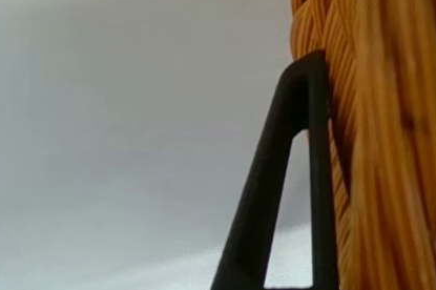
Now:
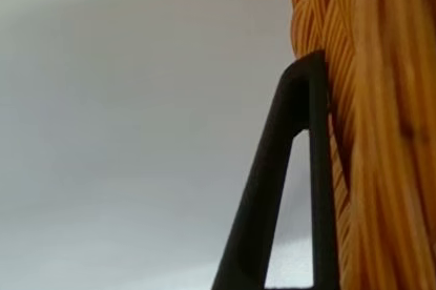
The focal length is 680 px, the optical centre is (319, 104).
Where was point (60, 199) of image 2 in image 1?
[61, 222]
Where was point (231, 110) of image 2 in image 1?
[216, 141]
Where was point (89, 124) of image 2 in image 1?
[89, 154]
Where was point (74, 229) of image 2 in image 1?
[73, 250]
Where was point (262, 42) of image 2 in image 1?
[243, 81]
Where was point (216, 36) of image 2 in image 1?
[203, 75]
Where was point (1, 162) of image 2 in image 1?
[10, 188]
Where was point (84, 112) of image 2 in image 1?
[85, 144]
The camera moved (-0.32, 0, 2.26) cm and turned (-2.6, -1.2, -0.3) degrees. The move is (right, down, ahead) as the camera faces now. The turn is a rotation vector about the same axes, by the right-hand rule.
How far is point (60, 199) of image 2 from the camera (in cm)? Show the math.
Same point in image 1: (61, 222)
Lens distortion: small
Corrected for the turn = (61, 222) rotated by (2.6, 1.2, 0.3) degrees = (78, 188)
Disparity in x = 78 - 60 = 18 px
Pixels from centre = 78 - 319 = -241 px
Depth = (focal length * move right - pixels from centre * move ahead) / disparity = (680 * (-0.32) - (-241) * 2.26) / 18 = (-217.6 - (-544.66)) / 18 = 327.06 / 18 = 18.2 cm
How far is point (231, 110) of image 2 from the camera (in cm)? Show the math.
Same point in image 1: (216, 141)
Lens distortion: small
Corrected for the turn = (216, 141) rotated by (2.6, 1.2, 0.3) degrees = (231, 110)
Disparity in x = 231 - 231 = 0 px, too small to triangulate
Estimated depth: about 18.5 cm
